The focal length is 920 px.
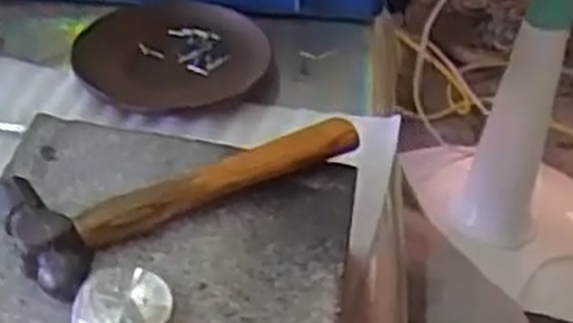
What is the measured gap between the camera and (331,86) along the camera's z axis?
0.566m

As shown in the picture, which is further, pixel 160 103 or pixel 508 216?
pixel 508 216

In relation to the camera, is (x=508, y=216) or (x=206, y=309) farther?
(x=508, y=216)

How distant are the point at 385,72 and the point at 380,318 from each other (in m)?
0.198

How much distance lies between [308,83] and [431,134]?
850 millimetres

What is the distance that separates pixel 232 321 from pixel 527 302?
88.4 centimetres

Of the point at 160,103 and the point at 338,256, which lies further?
the point at 160,103

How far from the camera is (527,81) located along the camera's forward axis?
103.4 cm

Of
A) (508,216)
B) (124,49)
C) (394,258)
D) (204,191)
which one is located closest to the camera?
(204,191)

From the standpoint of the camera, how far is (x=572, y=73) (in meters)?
1.538

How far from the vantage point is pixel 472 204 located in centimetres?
112.6

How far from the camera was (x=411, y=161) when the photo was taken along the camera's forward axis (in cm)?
135.8

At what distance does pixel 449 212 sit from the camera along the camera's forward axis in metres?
1.126

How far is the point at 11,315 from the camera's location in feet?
1.091

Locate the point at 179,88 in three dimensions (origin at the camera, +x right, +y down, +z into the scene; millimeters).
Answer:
(-62, -43, 535)

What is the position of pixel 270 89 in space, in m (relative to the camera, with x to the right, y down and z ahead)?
(-0.010, -0.041, 0.531)

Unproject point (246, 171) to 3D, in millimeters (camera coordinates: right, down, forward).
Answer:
(-17, 4, 384)

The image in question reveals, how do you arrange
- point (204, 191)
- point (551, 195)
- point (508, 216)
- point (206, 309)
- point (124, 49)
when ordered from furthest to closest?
1. point (551, 195)
2. point (508, 216)
3. point (124, 49)
4. point (204, 191)
5. point (206, 309)

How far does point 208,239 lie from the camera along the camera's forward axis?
0.368m

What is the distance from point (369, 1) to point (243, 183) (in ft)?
0.863

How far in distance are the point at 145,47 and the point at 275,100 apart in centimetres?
9.6

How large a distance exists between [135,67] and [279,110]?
9.4cm

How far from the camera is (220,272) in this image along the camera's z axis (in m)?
0.355
